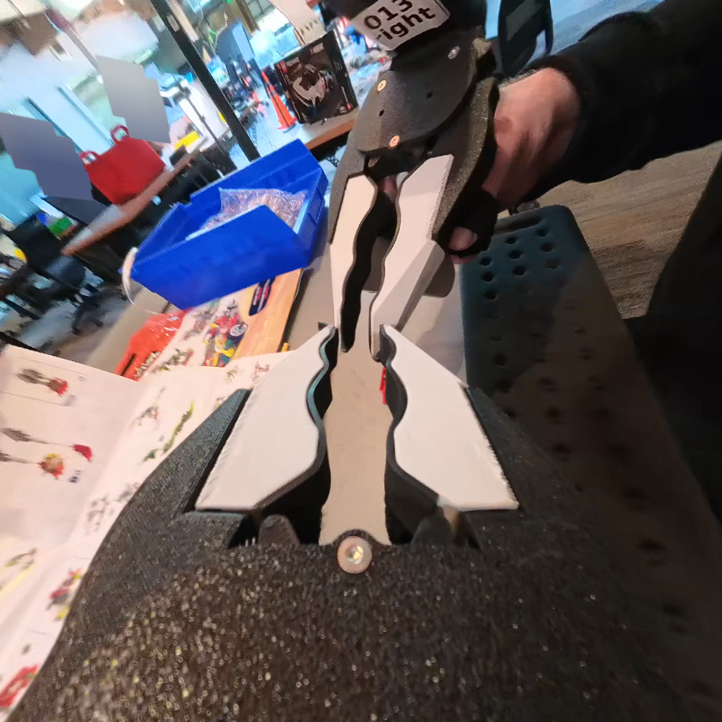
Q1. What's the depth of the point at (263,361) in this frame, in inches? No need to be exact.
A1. 13 inches

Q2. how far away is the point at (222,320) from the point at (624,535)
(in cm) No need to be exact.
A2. 46 centimetres

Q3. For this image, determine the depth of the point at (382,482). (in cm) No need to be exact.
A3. 22 centimetres

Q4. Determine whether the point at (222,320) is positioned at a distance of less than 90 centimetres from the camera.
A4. Yes

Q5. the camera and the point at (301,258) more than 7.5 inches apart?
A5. Yes

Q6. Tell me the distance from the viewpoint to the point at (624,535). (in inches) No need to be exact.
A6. 5 inches

